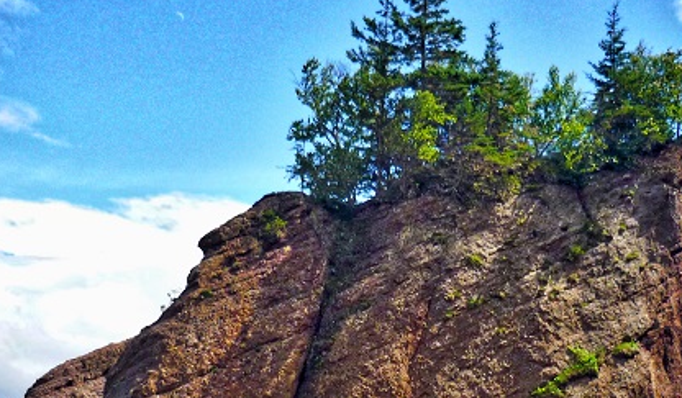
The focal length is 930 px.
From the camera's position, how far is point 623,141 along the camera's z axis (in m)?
37.5

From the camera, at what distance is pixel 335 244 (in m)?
35.3

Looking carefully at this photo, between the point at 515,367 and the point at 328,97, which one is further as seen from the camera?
the point at 328,97

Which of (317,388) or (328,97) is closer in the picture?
(317,388)

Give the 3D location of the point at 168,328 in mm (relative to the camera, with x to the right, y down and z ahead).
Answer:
(-5996, 4501, 32284)

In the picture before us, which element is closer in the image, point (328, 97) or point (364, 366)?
point (364, 366)

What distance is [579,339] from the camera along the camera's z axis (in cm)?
3160

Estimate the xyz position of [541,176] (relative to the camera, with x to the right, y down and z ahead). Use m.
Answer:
(8.02, -0.92, 36.70)

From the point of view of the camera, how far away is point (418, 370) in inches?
1253

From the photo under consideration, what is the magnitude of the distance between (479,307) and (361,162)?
26.8 ft

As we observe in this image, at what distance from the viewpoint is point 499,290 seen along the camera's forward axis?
33.1 m

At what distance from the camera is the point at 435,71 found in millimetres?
38858

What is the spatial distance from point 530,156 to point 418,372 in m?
10.9

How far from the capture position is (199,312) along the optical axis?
32.5 meters

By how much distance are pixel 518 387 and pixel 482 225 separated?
6.78 meters

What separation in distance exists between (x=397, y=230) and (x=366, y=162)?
12.1ft

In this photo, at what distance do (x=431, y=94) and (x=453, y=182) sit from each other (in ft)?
12.8

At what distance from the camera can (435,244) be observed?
34463mm

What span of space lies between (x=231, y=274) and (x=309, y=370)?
453 centimetres

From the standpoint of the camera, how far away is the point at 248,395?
31094mm

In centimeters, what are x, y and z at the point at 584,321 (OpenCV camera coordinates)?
(854, 431, 3199)
